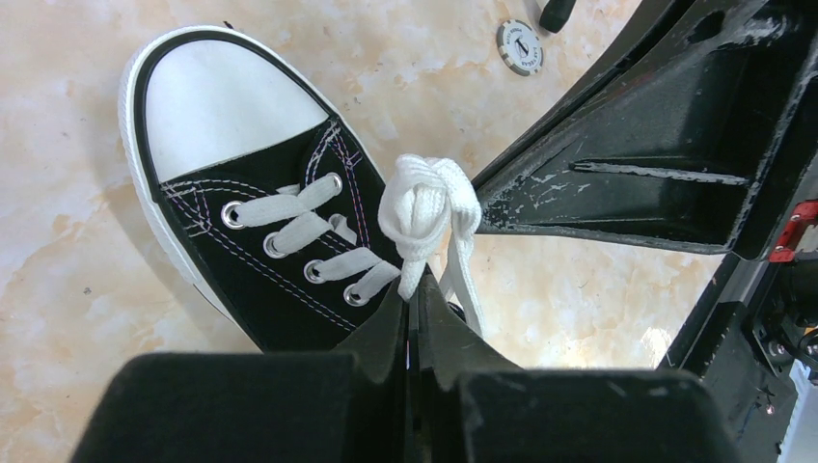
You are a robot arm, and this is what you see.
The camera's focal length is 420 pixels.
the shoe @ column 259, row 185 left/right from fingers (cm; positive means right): -5
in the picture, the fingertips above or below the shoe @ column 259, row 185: below
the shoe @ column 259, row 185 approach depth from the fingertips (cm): 2
